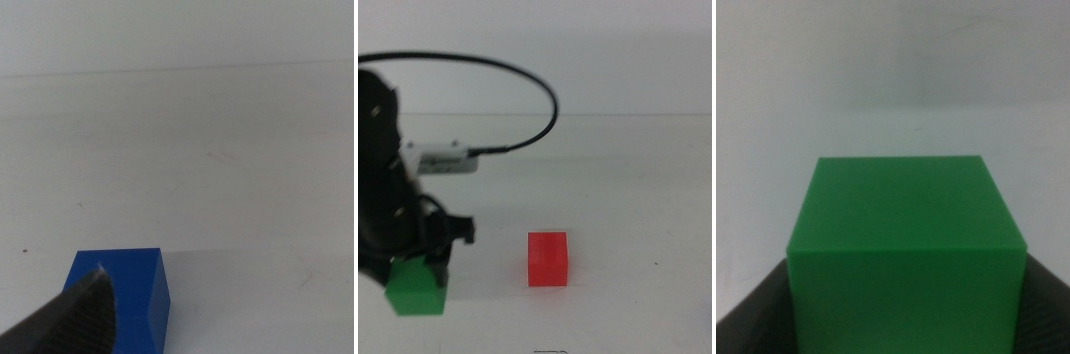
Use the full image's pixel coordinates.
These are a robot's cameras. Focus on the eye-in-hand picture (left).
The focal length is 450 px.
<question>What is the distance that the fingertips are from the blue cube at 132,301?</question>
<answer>0.147 m</answer>
